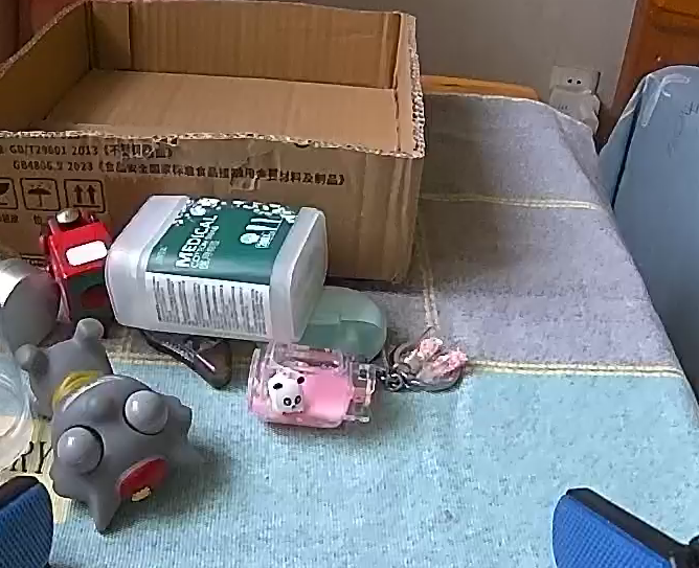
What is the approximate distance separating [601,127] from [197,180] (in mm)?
1073

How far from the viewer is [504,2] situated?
1226 mm

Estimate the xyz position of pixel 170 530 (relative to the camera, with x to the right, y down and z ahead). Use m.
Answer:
(-0.067, 0.093, 0.277)

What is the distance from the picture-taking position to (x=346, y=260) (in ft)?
1.281

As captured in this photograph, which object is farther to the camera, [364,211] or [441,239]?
[441,239]

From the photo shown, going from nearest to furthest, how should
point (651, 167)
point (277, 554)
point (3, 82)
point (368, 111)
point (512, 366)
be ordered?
point (277, 554) → point (512, 366) → point (3, 82) → point (368, 111) → point (651, 167)

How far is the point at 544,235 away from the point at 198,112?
0.248m

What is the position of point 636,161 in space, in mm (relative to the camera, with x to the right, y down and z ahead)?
(425, -182, 1092)

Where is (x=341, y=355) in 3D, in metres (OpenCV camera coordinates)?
(-0.003, 0.030, 0.327)

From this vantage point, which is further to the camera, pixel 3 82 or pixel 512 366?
pixel 3 82

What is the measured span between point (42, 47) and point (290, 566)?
1.261ft

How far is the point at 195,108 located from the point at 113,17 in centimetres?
10.9

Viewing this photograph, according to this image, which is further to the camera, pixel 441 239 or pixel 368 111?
pixel 368 111

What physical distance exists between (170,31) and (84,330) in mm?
339

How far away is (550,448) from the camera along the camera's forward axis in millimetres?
328

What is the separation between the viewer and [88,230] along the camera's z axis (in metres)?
0.342

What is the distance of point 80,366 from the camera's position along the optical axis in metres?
0.293

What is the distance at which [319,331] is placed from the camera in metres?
0.343

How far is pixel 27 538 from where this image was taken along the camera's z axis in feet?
0.384

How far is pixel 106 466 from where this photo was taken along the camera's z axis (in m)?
0.267

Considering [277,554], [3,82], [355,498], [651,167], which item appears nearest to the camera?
[277,554]

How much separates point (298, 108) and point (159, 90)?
0.346 ft

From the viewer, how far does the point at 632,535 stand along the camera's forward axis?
0.108 meters
